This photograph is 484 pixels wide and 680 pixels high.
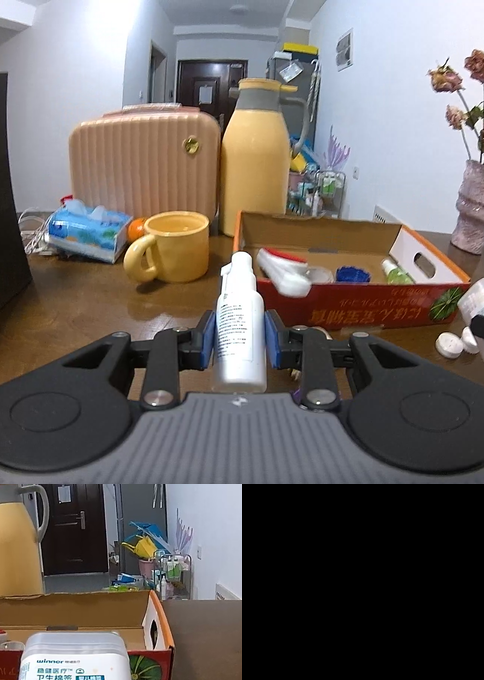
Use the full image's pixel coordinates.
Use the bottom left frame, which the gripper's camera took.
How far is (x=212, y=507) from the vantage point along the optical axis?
1.575m

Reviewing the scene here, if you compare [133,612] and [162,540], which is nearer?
[133,612]

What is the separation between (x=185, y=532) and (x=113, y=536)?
8.445ft

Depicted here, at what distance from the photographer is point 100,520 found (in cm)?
469.5

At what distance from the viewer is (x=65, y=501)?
4.648m

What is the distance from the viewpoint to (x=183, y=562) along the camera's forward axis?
206.4 centimetres

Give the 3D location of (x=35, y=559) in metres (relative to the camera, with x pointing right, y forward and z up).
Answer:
(-0.182, 0.566, 0.051)

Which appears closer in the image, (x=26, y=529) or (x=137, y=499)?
(x=26, y=529)

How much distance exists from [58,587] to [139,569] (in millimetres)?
1604

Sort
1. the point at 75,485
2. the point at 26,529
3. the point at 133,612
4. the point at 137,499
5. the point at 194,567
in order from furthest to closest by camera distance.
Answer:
1. the point at 75,485
2. the point at 137,499
3. the point at 194,567
4. the point at 26,529
5. the point at 133,612

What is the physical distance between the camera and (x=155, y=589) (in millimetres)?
2381

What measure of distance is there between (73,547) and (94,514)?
0.691 meters

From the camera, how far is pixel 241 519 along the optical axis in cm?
120.7

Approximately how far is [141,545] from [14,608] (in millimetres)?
2325

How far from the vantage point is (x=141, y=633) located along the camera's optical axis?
0.467 meters

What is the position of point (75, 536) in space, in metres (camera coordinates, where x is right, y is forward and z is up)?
(-0.775, 4.748, 0.826)

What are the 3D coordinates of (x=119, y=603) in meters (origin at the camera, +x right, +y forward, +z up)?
(-0.003, 0.482, -0.038)

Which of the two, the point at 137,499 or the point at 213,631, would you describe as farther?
the point at 137,499

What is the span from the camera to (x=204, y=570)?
1.807 meters

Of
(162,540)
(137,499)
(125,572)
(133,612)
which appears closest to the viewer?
(133,612)

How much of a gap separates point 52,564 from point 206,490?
3.678 m

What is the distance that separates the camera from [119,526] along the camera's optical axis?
3095 mm

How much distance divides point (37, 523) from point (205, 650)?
4725mm
